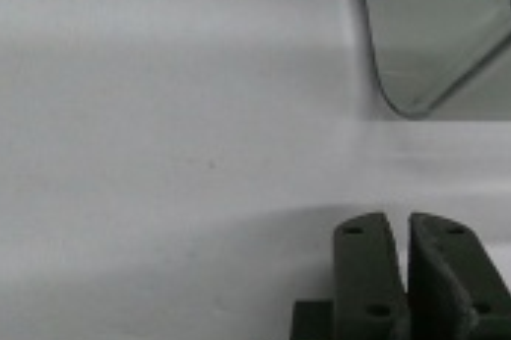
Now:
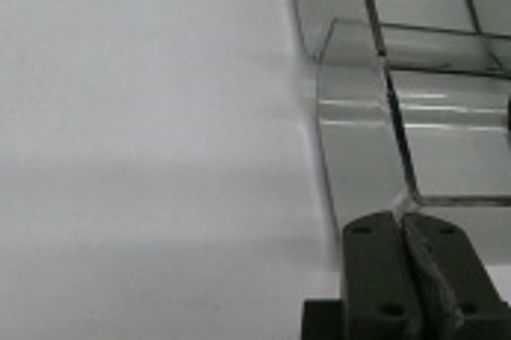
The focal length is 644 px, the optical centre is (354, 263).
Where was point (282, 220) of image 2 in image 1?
[299, 45]
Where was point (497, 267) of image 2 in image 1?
out of view
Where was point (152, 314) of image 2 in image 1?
[122, 170]
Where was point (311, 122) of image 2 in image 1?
out of view
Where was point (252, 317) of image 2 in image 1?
[258, 179]
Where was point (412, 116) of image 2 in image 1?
out of view
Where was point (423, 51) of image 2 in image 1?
out of view
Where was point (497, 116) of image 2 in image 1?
out of view
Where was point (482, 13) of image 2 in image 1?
out of view
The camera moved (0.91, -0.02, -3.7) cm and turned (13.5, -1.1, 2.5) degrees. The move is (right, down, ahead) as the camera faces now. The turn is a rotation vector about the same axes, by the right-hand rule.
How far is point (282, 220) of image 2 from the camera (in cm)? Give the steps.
Match in image 1: (299, 45)
Lens distortion: small
Corrected for the turn = (299, 45) rotated by (-13.5, 1.1, -2.5) degrees = (308, 207)
Shift in x = 308 - 282 = 26 px
Pixels from centre = 308 - 354 = -46 px
Depth = (focal length * move right - pixels from centre * move ahead) / shift = (644 * 0.91 - (-46) * (-3.7)) / 26 = (586.04 - 170.2) / 26 = 415.84 / 26 = 16.0 cm
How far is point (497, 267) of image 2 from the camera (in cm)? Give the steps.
Match in image 1: out of view, so can't triangulate
Estimated depth: about 17.4 cm
